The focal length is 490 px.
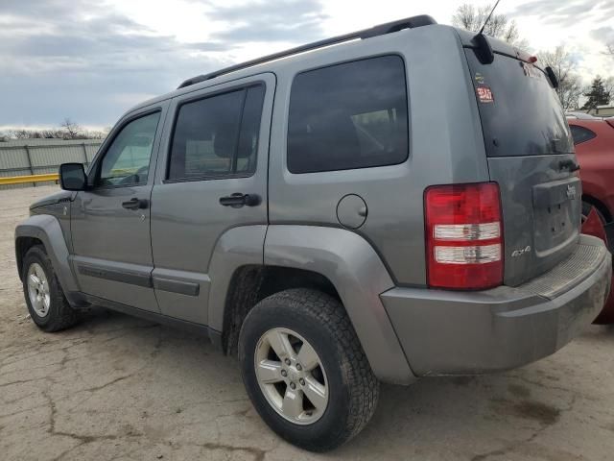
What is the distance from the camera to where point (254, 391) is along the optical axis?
2.63 meters

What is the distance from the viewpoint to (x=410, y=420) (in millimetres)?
2711

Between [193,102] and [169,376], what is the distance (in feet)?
6.17

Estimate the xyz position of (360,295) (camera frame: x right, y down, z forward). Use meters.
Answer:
(0.23, 0.28, 2.13)

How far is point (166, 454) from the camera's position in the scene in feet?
8.20

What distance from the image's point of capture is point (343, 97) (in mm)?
2336

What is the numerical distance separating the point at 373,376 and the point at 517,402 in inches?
43.1

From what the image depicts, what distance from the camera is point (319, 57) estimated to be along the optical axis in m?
2.47

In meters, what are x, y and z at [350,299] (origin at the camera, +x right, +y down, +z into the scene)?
(0.19, 0.30, 2.16)

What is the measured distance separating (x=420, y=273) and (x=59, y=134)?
54.1 m

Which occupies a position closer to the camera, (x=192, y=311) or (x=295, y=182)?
(x=295, y=182)

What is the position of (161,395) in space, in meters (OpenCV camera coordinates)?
(-0.94, 1.06, 3.15)

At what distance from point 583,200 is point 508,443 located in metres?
3.27

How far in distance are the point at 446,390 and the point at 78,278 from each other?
9.60 feet

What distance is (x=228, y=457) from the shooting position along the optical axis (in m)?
2.45

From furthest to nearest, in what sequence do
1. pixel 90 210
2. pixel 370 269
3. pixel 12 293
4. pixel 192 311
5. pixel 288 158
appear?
pixel 12 293 → pixel 90 210 → pixel 192 311 → pixel 288 158 → pixel 370 269

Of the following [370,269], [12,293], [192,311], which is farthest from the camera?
[12,293]

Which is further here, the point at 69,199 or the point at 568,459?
the point at 69,199

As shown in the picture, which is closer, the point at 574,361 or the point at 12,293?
the point at 574,361

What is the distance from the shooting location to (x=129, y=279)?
3404 millimetres

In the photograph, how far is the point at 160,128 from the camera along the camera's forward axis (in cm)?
328

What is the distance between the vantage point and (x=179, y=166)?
312 cm

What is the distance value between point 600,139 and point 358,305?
4.04 m
